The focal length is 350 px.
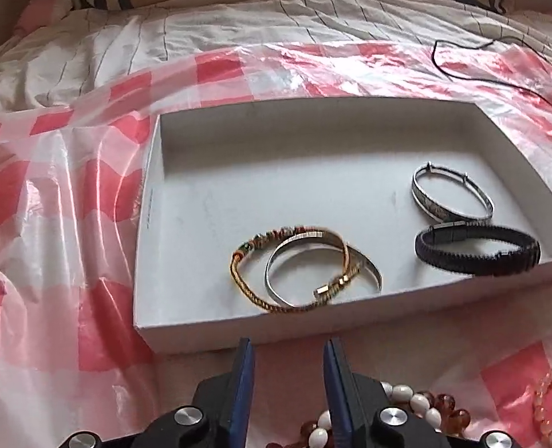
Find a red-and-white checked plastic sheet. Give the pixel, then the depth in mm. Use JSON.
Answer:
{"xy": [2, 289], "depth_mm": 169}

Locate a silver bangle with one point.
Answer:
(288, 260)

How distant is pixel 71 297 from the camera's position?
0.19 m

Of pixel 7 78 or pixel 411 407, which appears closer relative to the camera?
pixel 411 407

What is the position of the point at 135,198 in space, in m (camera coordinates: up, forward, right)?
(0.021, 0.250, -0.105)

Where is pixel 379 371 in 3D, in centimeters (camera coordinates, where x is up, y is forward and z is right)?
(-7.4, 16.2, 5.2)

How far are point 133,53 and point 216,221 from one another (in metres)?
0.41

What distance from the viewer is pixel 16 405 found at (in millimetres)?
130

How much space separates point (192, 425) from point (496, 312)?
191 millimetres

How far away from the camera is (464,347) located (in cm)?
16.8

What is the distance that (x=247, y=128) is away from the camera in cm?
28.0

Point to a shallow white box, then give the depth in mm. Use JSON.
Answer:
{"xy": [196, 329], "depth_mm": 150}

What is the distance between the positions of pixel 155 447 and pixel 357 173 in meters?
0.24

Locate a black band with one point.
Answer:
[477, 246]

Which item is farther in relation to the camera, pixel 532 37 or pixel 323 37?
pixel 532 37

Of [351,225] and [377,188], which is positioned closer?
[351,225]

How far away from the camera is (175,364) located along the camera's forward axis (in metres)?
0.17

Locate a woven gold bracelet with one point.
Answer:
(256, 283)

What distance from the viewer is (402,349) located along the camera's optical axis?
0.17m

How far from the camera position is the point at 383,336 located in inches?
6.88

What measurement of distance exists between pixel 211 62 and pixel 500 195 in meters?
0.36

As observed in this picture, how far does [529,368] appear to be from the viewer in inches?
6.11
